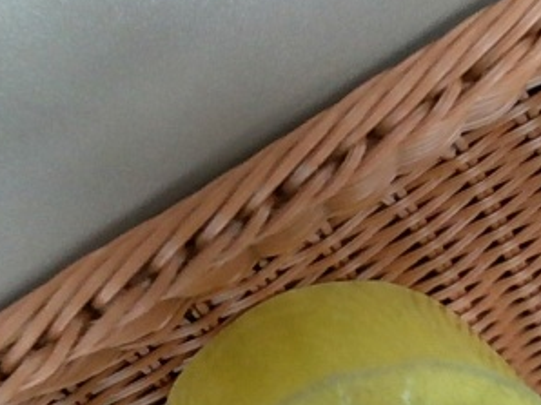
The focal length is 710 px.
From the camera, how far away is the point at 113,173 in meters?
0.185

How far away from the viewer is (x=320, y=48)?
0.187 m

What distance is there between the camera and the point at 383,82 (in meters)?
0.135

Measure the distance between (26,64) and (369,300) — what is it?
0.102 metres

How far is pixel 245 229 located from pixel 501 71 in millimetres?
56

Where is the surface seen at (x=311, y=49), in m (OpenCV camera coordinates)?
(0.011, -0.039, 0.187)

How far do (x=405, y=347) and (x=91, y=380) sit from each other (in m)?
0.090

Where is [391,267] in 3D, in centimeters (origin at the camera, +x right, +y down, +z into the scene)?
(3.5, 1.9, 20.2)

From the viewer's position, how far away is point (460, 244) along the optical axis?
204 millimetres

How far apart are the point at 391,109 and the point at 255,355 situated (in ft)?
0.219

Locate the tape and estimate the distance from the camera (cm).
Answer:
(322, 369), 15.0 cm

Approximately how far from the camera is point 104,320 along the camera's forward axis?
131 mm

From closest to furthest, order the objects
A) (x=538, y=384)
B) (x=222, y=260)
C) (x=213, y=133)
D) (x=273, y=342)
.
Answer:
(x=222, y=260)
(x=273, y=342)
(x=213, y=133)
(x=538, y=384)

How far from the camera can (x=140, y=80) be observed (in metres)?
0.180

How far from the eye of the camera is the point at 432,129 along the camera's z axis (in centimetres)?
13.8

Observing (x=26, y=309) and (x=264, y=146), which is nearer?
(x=26, y=309)

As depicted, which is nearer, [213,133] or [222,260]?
[222,260]

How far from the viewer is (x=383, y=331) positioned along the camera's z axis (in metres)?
0.161
